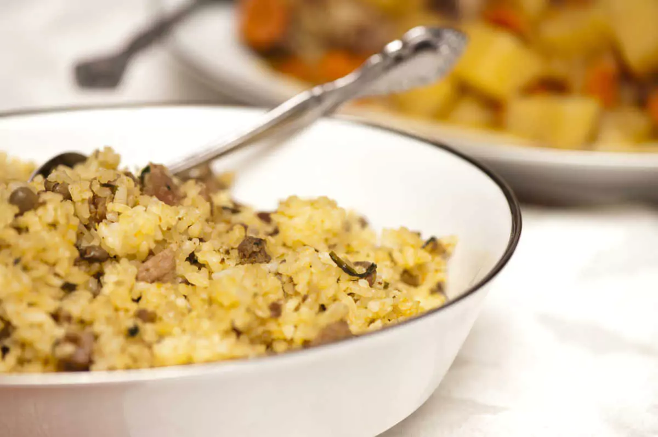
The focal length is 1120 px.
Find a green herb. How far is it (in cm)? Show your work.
Pixel: (351, 268)
Opposite edges: (329, 256), (372, 273)
Size in the image = √((372 − 329)² + (273 − 256)²) = 46 px
Real size ≈ 1.4 cm
Distance = focal length × real size ÷ size in the image = 1120 × 1.4 ÷ 46 = 34.1 cm
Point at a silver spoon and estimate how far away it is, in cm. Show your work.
Pixel: (325, 98)
Opposite edges: (33, 177), (464, 42)
Size in the image = √((464 − 33)² + (177 − 42)²) = 452 px
Real size ≈ 17.6 cm
Distance = focal length × real size ÷ size in the image = 1120 × 17.6 ÷ 452 = 43.6 cm
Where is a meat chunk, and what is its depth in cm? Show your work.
Pixel: (332, 333)
Opposite edges: (310, 342), (349, 326)
Size in the image = √((349 − 310)² + (342 − 326)²) = 42 px
Real size ≈ 1.2 cm
Distance = focal length × real size ÷ size in the image = 1120 × 1.2 ÷ 42 = 32.0 cm
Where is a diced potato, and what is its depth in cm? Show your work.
Pixel: (553, 119)
Opposite edges: (504, 117), (597, 121)
Size in the image = √((597 − 504)² + (121 − 117)²) = 93 px
Real size ≈ 4.3 cm
Distance = focal length × real size ÷ size in the image = 1120 × 4.3 ÷ 93 = 51.8 cm
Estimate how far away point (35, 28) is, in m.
0.711
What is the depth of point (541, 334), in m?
0.398
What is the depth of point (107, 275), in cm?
32.2
